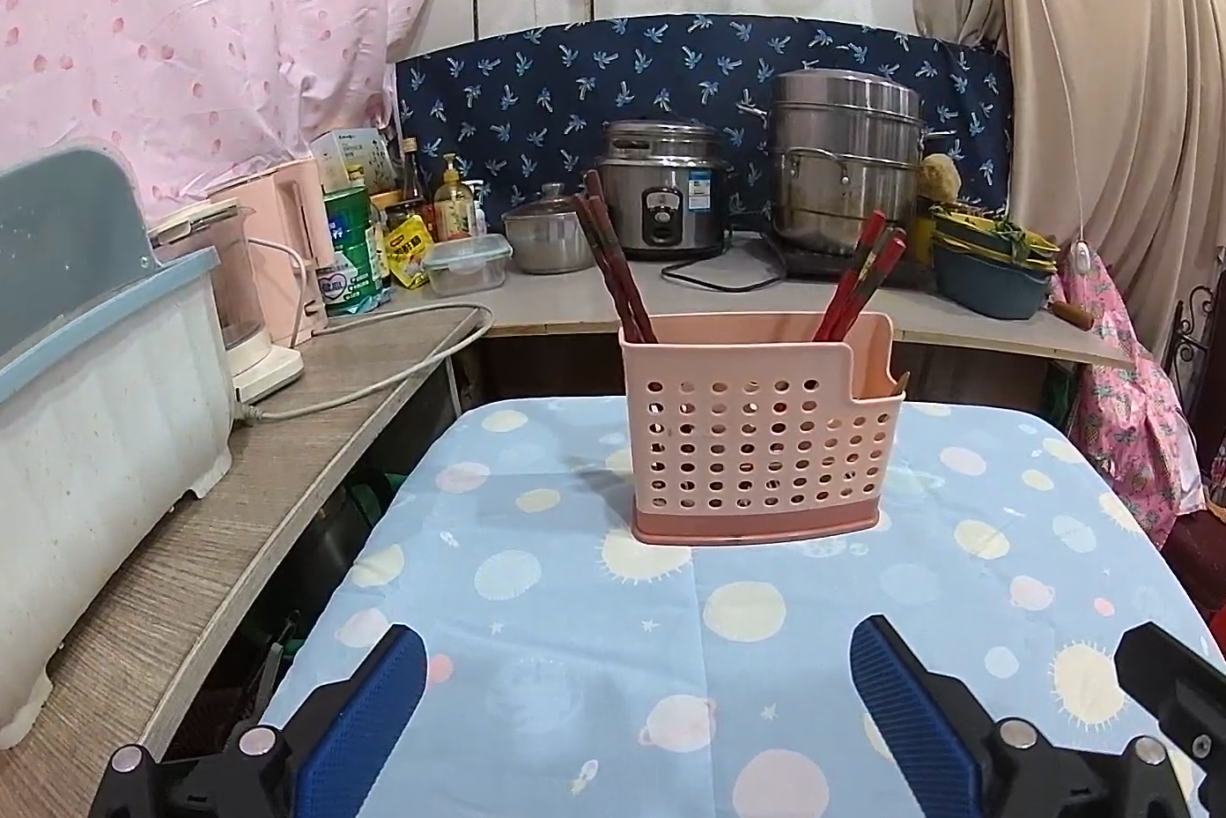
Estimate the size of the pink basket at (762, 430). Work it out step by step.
True size ~ 16.1 cm
Edges: (758, 313), (770, 541)
Size in pixels = sqrt((770 - 758)**2 + (541 - 313)**2) = 228 px
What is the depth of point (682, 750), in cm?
24.9
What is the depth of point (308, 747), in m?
0.065
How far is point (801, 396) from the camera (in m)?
0.319
